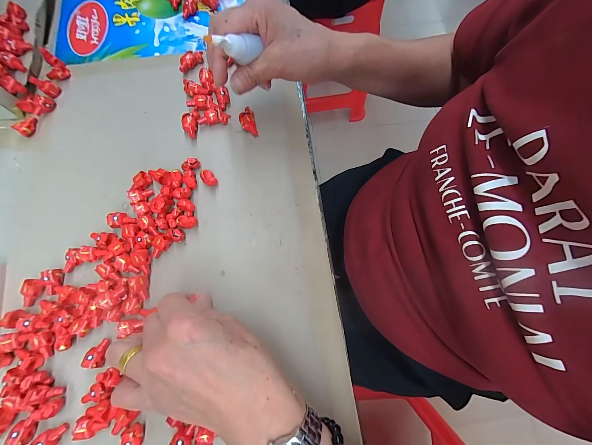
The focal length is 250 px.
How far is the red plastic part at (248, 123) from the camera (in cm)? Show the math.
Edge pixels: (248, 106), (254, 136)
Real size ≈ 3.7 cm
Apparent size = √((254 − 248)² + (136 − 106)²) = 31 px
Depth = focal length × real size / apparent size = 250 × 3.7 / 31 = 29.8 cm
